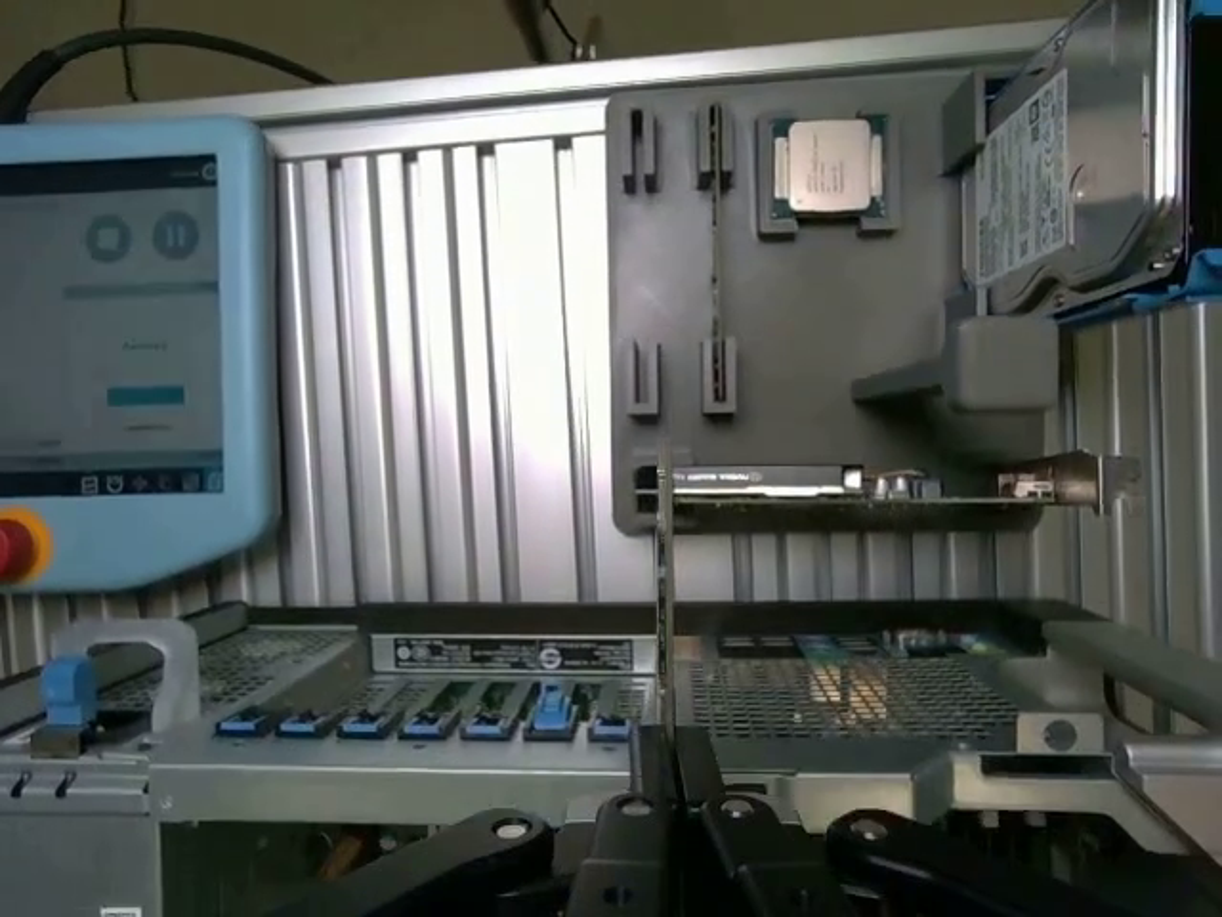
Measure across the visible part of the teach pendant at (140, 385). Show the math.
Physical size: about 22.5 cm
Opposite edges: (140, 121), (140, 585)
Apparent size = 585 - 121 = 464 px
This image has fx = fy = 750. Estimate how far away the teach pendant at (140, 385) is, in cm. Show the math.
Depth = focal length * physical size / apparent size = 750 * 22.5 / 464 = 36.4 cm
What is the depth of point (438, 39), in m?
1.230
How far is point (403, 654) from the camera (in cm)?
37.2
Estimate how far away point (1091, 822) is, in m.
0.311
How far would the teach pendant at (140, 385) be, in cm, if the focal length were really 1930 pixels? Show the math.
Depth = focal length * physical size / apparent size = 1930 * 22.5 / 464 = 93.6 cm
